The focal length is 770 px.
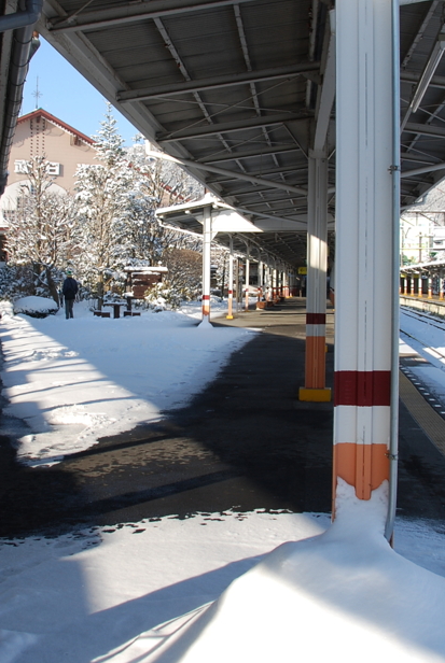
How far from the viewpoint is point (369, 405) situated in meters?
4.99

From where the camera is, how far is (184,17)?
8.69m

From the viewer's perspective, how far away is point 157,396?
12.1 m

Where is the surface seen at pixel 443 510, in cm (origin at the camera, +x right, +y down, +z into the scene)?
(176, 142, 637)

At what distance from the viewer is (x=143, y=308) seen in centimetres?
3569

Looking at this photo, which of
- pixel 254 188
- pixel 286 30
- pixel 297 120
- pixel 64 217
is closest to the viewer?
pixel 286 30

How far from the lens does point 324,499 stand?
260 inches

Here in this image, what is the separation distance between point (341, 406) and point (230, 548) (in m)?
1.23

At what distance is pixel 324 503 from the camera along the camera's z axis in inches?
256

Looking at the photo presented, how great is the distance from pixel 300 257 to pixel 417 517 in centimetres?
6405

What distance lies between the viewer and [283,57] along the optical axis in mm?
10586

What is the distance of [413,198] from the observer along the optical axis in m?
22.0

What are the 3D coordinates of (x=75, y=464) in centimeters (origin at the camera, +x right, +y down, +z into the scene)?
(-146, 132, 773)

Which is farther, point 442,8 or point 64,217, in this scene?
point 64,217

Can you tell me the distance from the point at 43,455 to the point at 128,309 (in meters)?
24.1

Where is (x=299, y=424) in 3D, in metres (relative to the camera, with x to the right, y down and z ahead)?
(0.98, 1.19, 10.15)

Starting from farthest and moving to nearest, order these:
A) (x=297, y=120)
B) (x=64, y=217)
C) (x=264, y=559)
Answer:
(x=64, y=217) > (x=297, y=120) > (x=264, y=559)

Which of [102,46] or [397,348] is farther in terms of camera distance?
[102,46]

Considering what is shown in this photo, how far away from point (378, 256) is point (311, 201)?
310 inches

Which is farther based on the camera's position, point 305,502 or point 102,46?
point 102,46

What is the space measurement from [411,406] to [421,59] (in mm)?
4995

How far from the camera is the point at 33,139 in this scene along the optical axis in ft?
250

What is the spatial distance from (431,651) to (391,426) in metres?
1.78
